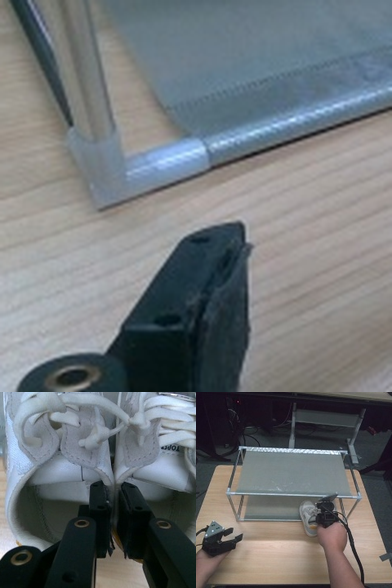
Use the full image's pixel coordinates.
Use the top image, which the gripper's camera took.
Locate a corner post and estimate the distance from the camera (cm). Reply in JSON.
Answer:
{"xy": [80, 80], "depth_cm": 16.0}

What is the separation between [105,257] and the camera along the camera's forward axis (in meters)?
0.178

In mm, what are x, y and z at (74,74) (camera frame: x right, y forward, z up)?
(-28, 159, 29)

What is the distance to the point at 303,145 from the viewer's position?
0.202 metres

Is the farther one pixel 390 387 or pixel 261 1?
pixel 261 1

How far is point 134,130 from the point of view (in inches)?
8.15

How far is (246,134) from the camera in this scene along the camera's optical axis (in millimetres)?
196

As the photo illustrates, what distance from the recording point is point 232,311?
9.0cm

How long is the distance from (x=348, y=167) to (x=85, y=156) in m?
0.081

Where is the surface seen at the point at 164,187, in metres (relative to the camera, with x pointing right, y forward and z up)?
(-0.008, 0.193, 0.002)

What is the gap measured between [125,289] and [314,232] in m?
0.056

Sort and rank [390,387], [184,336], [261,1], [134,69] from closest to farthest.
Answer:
[184,336] → [390,387] → [134,69] → [261,1]

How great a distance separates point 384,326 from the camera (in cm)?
16.0

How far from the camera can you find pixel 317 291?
16.8 centimetres

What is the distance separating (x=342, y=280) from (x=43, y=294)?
0.264ft

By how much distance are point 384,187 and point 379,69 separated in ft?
0.178

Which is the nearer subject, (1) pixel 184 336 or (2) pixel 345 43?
(1) pixel 184 336

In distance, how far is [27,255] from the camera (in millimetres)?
180
